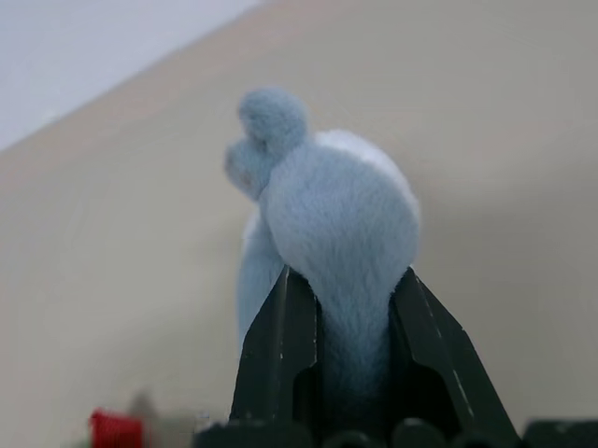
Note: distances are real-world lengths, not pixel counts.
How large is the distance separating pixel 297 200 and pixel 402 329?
31 millimetres

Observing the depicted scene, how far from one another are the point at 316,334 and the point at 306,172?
34mm

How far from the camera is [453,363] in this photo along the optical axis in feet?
0.197

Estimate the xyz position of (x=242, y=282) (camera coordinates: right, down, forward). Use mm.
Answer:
(-13, 15, 92)

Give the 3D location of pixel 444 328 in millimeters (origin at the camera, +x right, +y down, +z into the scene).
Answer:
(26, 18, 64)

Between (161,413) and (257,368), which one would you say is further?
(161,413)

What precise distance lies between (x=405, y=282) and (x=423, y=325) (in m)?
0.010

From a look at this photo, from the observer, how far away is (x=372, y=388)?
0.218 ft

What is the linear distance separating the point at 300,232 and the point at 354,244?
0.41 inches

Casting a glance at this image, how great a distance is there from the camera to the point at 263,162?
88 millimetres

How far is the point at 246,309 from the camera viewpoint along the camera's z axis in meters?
0.091

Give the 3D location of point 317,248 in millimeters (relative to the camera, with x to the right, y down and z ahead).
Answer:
(5, 5, 70)

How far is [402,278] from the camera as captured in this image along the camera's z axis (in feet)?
0.239

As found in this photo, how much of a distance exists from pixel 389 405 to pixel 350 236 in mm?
31

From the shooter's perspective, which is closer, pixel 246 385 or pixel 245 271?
pixel 246 385

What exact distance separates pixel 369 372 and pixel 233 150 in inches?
2.37

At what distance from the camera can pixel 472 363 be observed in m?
0.061

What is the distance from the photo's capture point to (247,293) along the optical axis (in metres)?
0.090

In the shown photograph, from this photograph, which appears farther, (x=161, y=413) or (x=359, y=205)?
(x=161, y=413)

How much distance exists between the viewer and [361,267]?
0.226 feet

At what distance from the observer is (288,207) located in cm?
7.5

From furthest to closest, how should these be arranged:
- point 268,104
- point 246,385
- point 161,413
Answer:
point 161,413 → point 268,104 → point 246,385

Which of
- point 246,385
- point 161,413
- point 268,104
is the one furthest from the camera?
point 161,413
